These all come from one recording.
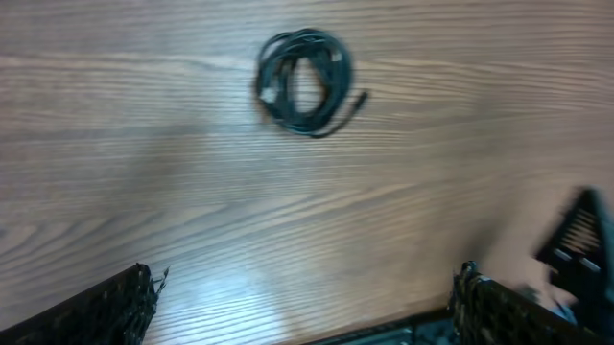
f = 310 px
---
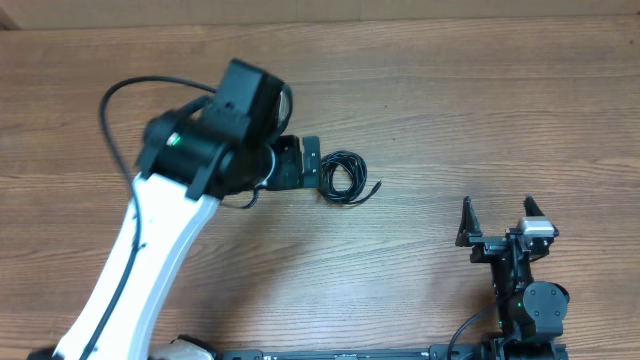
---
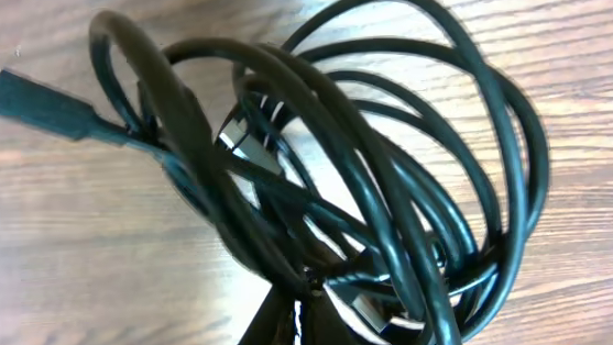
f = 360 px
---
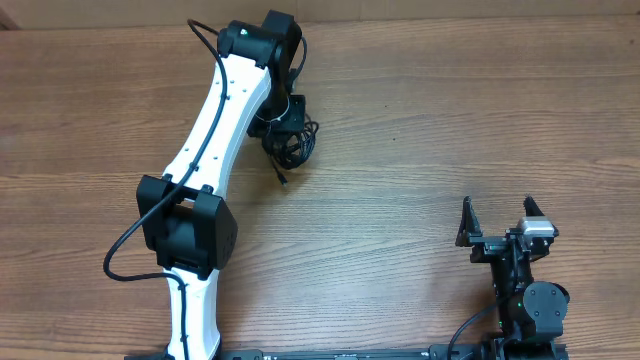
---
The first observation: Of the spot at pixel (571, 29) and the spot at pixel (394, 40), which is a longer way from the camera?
The spot at pixel (571, 29).

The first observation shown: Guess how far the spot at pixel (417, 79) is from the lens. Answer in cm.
Around 40.8 cm.

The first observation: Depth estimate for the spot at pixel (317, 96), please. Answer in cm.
Close to 37.1 cm.

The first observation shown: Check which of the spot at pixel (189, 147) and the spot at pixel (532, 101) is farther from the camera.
The spot at pixel (532, 101) is further away.

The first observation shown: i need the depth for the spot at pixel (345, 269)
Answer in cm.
Estimated at 42.0 cm.

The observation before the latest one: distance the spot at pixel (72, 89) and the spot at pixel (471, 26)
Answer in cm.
Estimated: 22.5 cm.

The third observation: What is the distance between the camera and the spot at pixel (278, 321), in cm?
Around 7.1 cm.

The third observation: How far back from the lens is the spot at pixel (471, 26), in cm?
Approximately 19.9 cm.

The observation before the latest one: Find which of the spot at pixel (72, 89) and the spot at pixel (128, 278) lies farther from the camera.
Probably the spot at pixel (128, 278).

